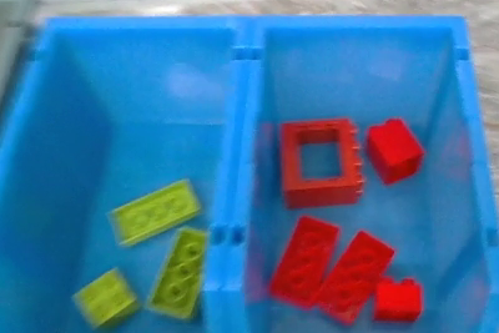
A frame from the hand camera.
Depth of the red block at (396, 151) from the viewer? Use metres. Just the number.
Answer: 0.385
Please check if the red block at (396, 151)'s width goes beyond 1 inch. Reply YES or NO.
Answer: YES
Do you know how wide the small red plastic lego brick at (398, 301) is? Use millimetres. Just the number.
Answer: 32
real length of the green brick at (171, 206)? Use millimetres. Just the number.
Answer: 66
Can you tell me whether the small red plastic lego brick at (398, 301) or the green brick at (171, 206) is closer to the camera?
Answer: small red plastic lego brick
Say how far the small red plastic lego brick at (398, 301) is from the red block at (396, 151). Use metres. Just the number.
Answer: 0.121
